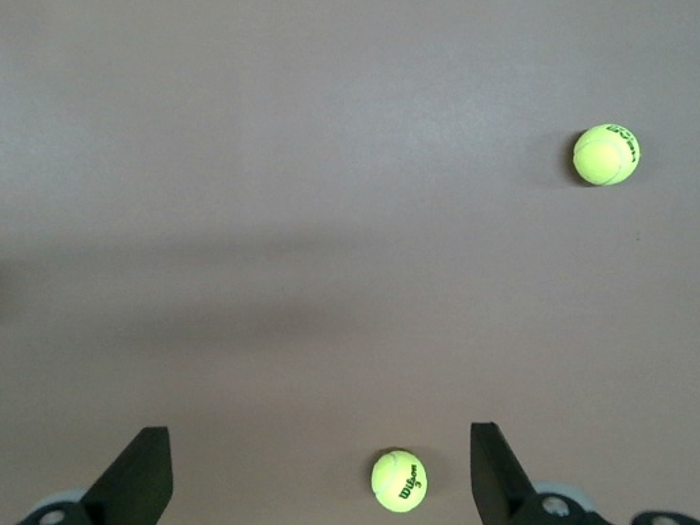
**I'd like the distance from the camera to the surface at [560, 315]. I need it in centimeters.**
The depth is 62.9 cm.

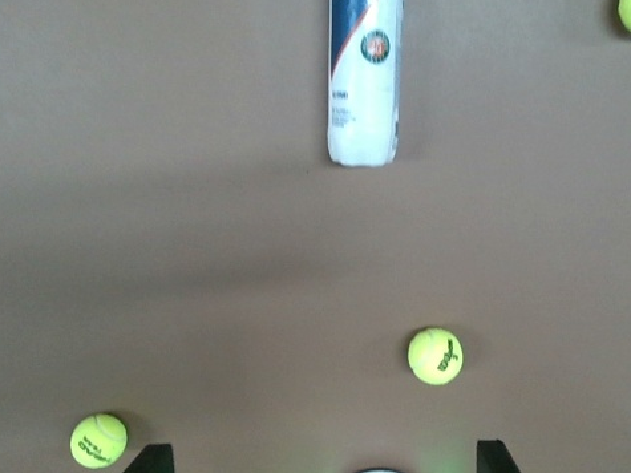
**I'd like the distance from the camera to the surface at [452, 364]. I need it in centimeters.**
The depth is 61.2 cm.

